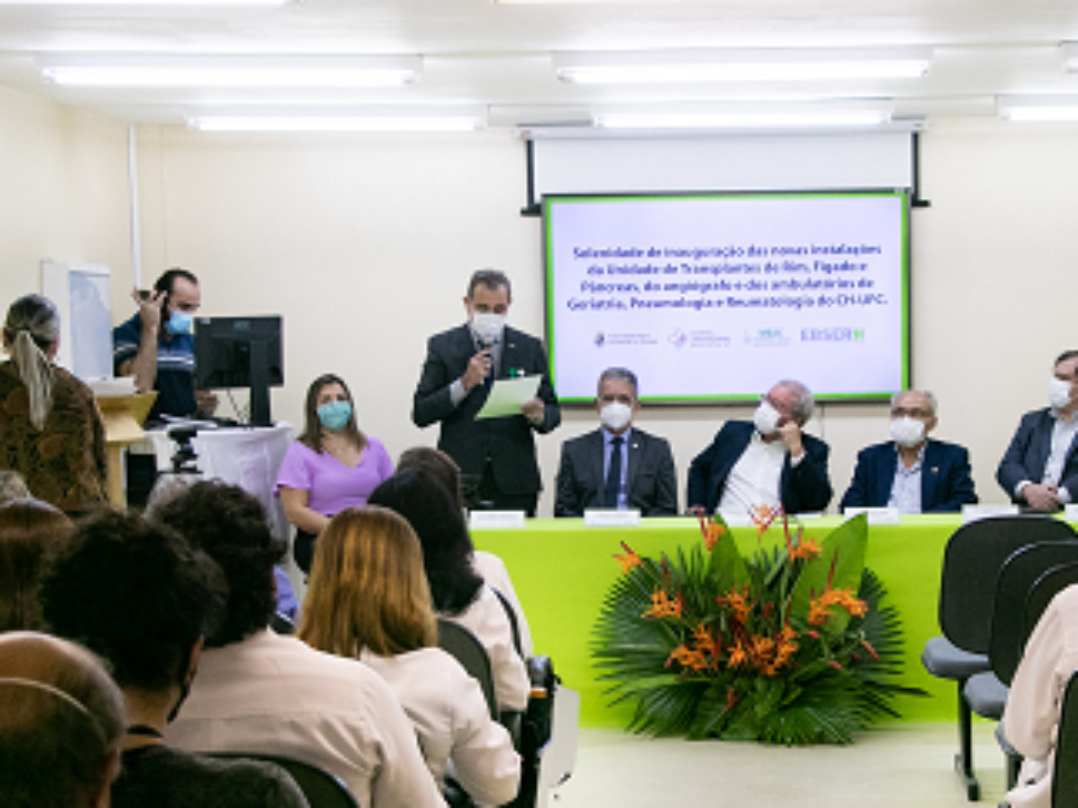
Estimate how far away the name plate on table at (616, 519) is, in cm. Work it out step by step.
Endpoints: (583, 518), (641, 518)
True size ≈ 21.5 cm
Size in the image = 641 − 583 = 58 px
Focal length ≈ 1690 px
Distance from the camera = focal length × true size / size in the image = 1690 × 21.5 / 58 = 626.5 cm
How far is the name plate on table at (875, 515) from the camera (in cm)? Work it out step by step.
Endpoints: (844, 516), (901, 515)
True size ≈ 21.2 cm
Size in the image = √((901 − 844)² + (516 − 515)²) = 57 px
Distance from the camera = focal length × true size / size in the image = 1690 × 21.2 / 57 = 628.6 cm
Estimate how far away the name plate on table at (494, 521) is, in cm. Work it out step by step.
Endpoints: (468, 519), (527, 519)
True size ≈ 22.0 cm
Size in the image = 527 − 468 = 59 px
Distance from the camera = focal length × true size / size in the image = 1690 × 22.0 / 59 = 630.2 cm
